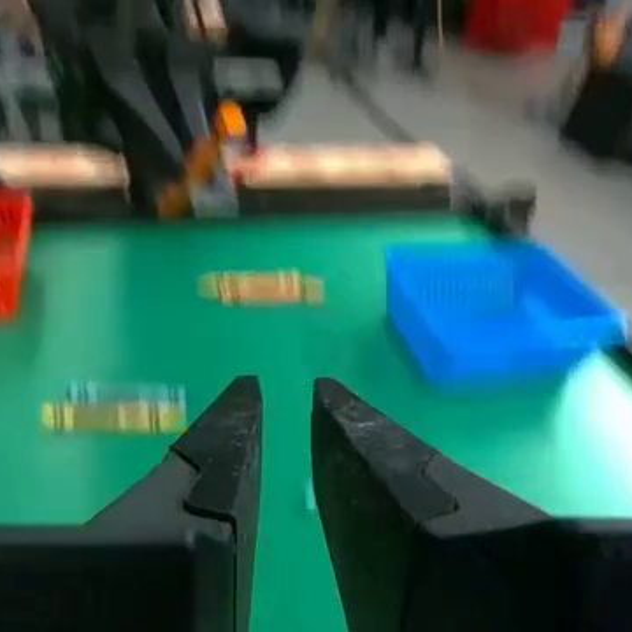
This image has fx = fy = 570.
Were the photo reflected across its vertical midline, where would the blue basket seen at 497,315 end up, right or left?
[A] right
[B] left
B

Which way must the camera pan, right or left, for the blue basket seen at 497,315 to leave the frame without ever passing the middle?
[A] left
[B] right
A

